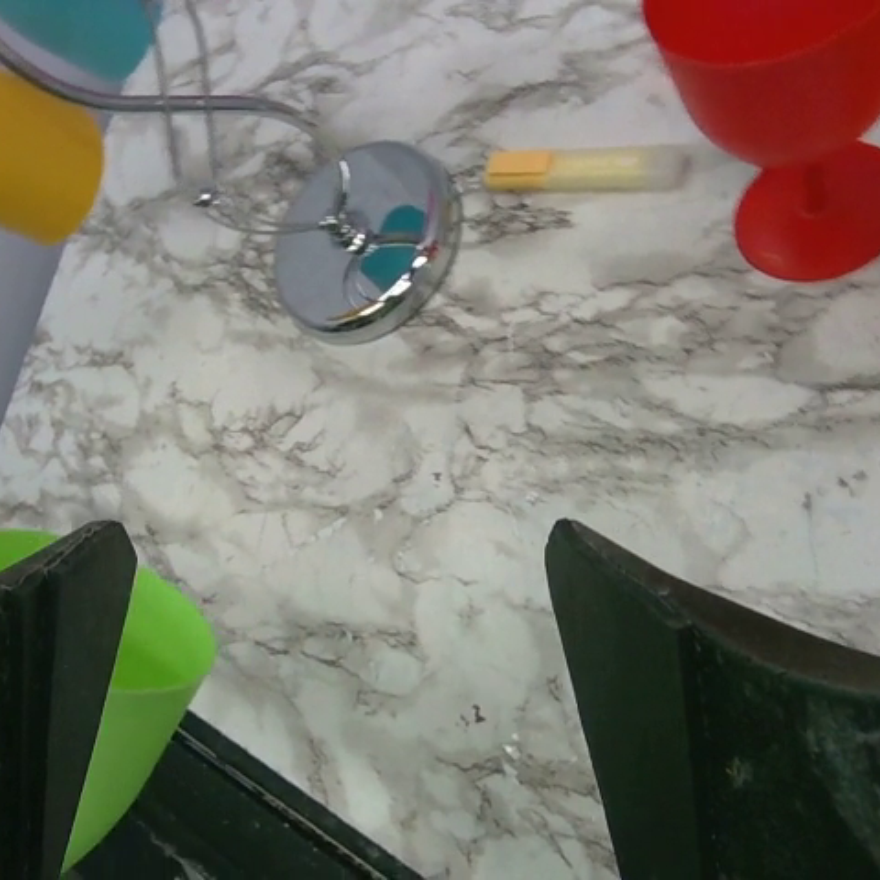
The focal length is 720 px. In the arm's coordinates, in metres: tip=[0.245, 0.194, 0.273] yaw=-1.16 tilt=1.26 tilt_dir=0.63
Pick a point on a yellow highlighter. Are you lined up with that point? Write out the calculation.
Yellow highlighter: pixel (620, 169)
Going straight down, the gripper lands at: (648, 623)
Error right in the image ≈ 0.023 m, after correcting for the viewing angle (in raw pixels, the point is left of the landing spot)
Error up in the image ≈ 0.246 m
Image right, in the arm's axes = (cos(yaw), sin(yaw)) = (cos(-1.16), sin(-1.16)) = (0.399, -0.917)
Image up, in the arm's axes = (-sin(yaw), cos(yaw)) = (0.917, 0.399)
Move = error right × image right + error up × image up = 0.023 × (0.399, -0.917) + 0.246 × (0.917, 0.399) = (0.235, 0.077) m
New position = tip + move = (0.245, 0.194) + (0.235, 0.077) = (0.480, 0.271) m
Length of the move = √(0.235² + 0.077²) = 0.247 m
Lined up (within 0.02 m)? 0.247 ≥ 0.02, so no
